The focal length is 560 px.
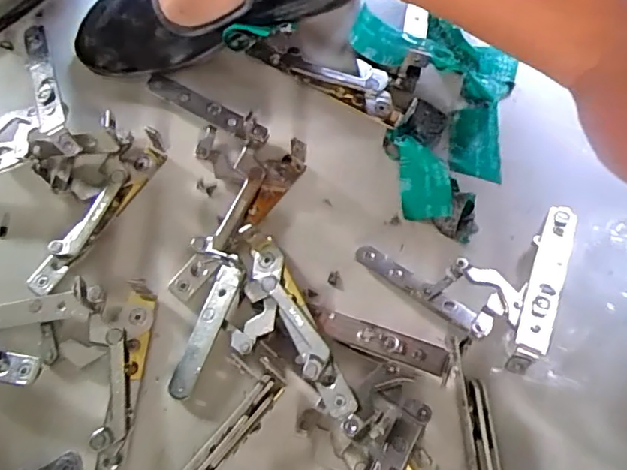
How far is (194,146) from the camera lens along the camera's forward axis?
44.6cm

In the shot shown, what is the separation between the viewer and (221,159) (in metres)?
0.44

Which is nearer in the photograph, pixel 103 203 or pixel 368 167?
pixel 103 203

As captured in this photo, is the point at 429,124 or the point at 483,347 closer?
the point at 483,347

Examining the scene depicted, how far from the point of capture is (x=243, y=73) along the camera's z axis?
0.47m

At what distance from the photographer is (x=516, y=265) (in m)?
0.44

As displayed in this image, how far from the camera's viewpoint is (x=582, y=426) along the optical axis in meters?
0.41

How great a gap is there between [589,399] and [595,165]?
0.19 meters

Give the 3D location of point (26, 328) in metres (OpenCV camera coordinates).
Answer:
(-0.201, 0.065, 0.374)

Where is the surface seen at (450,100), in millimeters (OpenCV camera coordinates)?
(114, -114, 483)

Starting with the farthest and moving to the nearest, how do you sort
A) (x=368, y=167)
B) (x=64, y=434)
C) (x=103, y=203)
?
1. (x=368, y=167)
2. (x=103, y=203)
3. (x=64, y=434)

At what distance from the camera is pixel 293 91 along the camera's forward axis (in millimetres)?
464

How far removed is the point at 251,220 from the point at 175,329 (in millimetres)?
100

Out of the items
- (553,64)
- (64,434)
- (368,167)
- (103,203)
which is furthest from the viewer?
(368,167)

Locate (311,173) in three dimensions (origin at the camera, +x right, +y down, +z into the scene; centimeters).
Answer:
(-0.2, -4.8, 44.2)

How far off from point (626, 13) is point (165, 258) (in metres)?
0.32

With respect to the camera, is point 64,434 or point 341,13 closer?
point 64,434

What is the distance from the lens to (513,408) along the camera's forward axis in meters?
0.41

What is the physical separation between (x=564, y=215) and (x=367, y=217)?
0.500 feet

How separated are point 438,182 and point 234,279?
0.572 feet

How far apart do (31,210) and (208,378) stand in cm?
18.8

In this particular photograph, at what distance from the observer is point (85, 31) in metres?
0.44

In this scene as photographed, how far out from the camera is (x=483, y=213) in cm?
45.3
